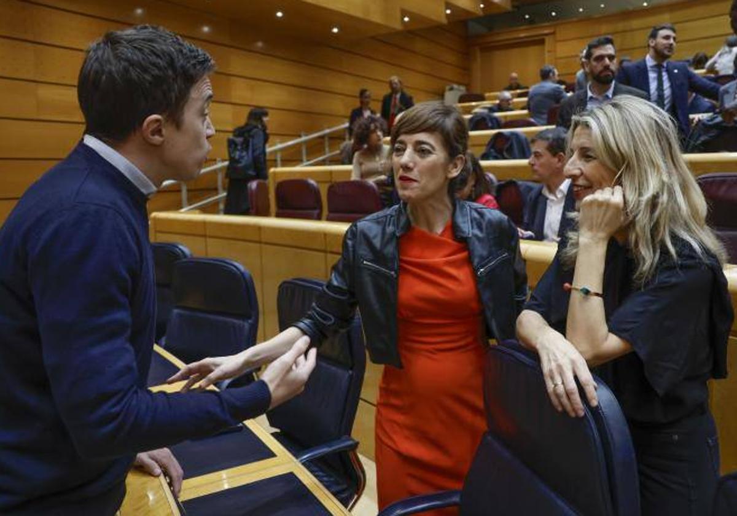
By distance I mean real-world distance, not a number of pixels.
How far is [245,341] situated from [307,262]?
0.83 metres

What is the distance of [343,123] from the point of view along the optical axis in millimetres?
10672

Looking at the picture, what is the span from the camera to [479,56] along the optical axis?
14.6m

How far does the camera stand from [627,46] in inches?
485

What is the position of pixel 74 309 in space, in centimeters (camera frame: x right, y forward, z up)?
(-38, 81, -7)

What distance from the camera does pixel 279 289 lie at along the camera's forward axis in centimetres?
224

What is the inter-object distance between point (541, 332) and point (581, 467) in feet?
1.10

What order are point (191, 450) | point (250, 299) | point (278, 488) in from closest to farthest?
point (278, 488) → point (191, 450) → point (250, 299)

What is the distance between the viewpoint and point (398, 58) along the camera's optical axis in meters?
12.1

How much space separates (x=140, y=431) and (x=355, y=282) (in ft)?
2.82

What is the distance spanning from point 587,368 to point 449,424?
64 cm

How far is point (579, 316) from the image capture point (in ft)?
3.91

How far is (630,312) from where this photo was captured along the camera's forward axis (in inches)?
45.5

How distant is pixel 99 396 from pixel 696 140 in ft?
13.0

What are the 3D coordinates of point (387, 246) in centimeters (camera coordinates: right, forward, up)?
(5, 162, 3)

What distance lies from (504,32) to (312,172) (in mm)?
9302

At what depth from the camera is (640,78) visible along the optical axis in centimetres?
421

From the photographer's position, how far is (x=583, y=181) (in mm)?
1313

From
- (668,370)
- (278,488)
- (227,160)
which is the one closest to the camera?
(668,370)

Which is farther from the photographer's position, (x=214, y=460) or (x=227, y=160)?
(x=227, y=160)

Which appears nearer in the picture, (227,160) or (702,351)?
(702,351)

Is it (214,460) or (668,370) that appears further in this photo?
(214,460)

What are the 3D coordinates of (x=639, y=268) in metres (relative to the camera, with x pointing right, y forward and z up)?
(0.51, 1.19, -0.02)
